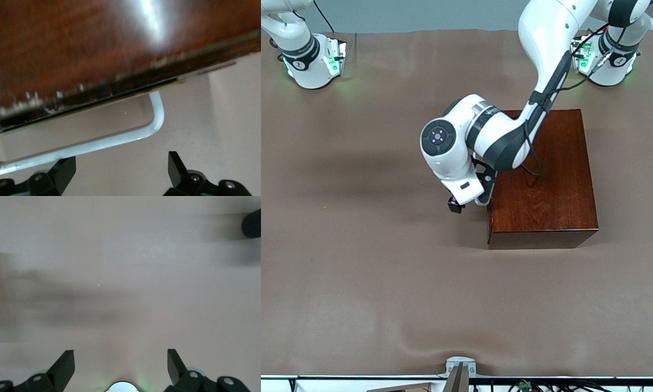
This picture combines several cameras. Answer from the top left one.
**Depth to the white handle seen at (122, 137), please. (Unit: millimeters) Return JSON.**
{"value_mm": 119}

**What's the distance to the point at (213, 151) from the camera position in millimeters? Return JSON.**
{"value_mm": 259}

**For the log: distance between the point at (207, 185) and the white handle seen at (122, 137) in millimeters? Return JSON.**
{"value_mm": 66}

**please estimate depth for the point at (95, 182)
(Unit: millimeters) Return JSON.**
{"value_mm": 285}

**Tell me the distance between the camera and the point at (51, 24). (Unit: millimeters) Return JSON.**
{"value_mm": 60}

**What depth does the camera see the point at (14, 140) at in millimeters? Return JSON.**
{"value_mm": 307}

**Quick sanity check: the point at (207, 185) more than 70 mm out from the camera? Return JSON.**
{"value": true}

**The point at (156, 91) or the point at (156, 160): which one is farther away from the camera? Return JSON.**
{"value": "point at (156, 160)"}

